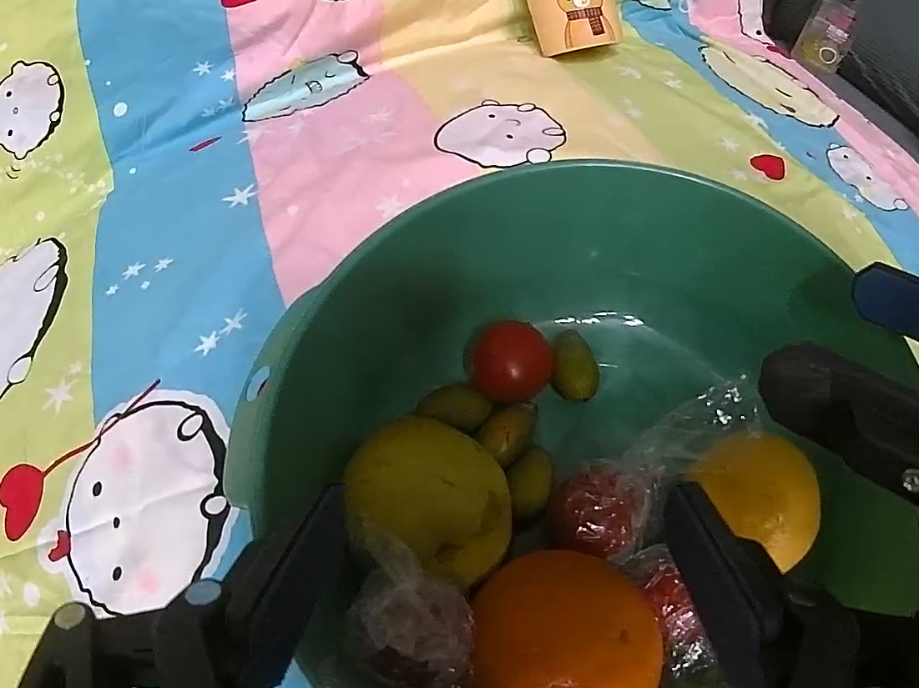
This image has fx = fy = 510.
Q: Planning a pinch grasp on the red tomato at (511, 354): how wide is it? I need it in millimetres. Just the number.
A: 32
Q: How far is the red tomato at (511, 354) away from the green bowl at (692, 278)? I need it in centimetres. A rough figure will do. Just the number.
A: 8
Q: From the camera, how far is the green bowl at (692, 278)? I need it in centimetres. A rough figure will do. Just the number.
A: 20
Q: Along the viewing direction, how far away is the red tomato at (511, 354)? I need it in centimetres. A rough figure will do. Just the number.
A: 20
